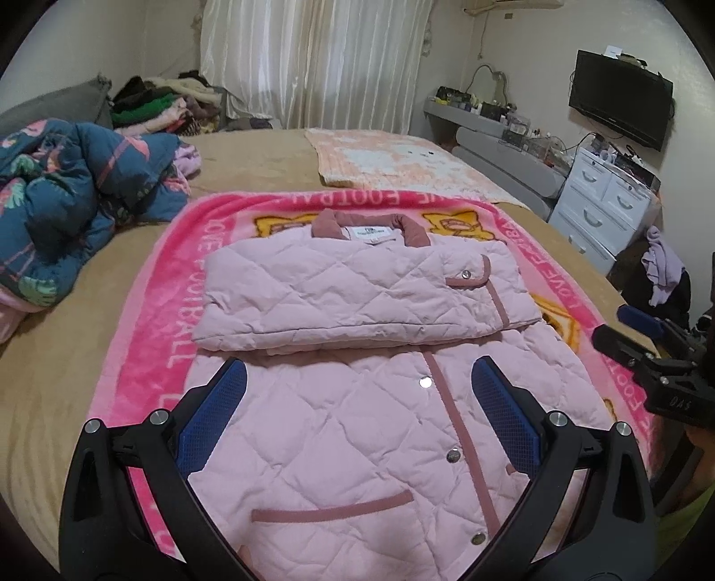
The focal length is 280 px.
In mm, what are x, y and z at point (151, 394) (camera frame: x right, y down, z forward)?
(-261, 139, 257)

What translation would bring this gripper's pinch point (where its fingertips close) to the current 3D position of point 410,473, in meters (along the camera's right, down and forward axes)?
(0.050, 0.141, 0.078)

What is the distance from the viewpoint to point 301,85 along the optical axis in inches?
77.45

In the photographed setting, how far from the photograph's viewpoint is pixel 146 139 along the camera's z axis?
0.538 meters

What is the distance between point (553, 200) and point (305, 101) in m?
2.178

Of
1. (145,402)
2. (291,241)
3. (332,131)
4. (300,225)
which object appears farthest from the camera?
(332,131)

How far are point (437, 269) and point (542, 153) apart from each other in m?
1.900

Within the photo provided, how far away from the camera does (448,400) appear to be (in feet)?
0.900

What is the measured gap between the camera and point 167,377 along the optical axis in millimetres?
282

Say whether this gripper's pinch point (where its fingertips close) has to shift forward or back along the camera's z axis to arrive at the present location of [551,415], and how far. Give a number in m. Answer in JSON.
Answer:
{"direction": "back", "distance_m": 0.069}

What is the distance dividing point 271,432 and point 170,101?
212.3 centimetres

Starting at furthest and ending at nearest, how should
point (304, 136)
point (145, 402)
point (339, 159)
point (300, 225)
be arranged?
point (304, 136) → point (339, 159) → point (300, 225) → point (145, 402)

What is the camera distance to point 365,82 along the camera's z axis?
211.6 cm

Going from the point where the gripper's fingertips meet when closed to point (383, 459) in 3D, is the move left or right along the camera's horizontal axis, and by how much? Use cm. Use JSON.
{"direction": "right", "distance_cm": 2.5}

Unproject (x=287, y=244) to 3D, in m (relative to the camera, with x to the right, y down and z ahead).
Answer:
(-0.099, -0.058, 0.383)

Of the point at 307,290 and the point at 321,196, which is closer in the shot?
the point at 307,290

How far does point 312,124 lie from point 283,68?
0.634m

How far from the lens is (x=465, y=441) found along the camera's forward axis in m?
0.234

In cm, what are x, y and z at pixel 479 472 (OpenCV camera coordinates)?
(12.1, 18.6, 20.6)

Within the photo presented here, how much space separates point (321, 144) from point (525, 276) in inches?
40.99

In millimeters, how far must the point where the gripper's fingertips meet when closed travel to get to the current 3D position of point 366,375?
179

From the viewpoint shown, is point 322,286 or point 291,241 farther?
point 291,241

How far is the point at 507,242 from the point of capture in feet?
2.056

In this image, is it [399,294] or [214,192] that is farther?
[214,192]

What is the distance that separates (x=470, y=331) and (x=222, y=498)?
0.344m

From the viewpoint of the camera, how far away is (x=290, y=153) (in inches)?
40.17

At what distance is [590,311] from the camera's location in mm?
460
